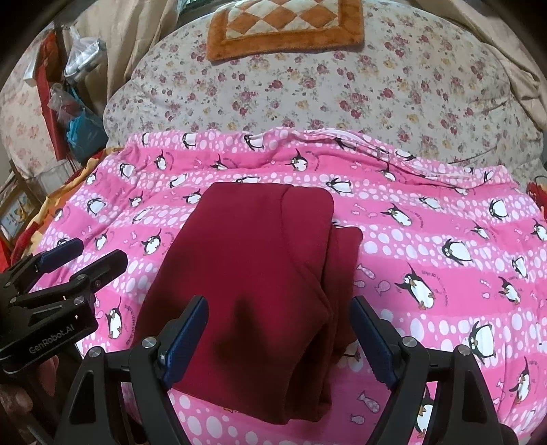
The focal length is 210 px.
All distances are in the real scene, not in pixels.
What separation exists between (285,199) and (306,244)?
0.067 metres

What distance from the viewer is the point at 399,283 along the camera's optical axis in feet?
0.666

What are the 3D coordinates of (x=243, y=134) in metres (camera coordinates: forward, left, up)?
(0.408, 0.068, 0.232)

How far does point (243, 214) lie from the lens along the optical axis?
0.217 metres

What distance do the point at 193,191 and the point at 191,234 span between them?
0.239 meters

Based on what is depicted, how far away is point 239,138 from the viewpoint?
41.7 centimetres

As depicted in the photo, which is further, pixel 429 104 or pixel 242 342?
pixel 429 104

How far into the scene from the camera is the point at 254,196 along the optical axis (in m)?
0.235

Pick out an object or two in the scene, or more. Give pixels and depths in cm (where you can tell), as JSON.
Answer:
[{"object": "orange checked mat", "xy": [283, 24]}, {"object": "floral quilt", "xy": [307, 85], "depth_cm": 37.3}, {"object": "dark red garment", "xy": [259, 274], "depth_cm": 16.7}, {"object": "pink penguin blanket", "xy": [427, 246], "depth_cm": 23.9}]

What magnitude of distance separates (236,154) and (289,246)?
1.124ft

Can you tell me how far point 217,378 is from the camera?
125 millimetres

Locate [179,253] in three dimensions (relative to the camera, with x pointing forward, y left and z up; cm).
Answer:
(20.3, 9.9, -1.1)

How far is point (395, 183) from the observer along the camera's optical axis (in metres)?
0.352

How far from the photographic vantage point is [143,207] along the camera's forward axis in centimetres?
40.4

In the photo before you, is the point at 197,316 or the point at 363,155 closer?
the point at 197,316

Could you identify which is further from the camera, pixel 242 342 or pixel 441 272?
pixel 441 272

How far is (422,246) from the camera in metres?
0.240

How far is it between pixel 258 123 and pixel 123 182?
0.383 meters
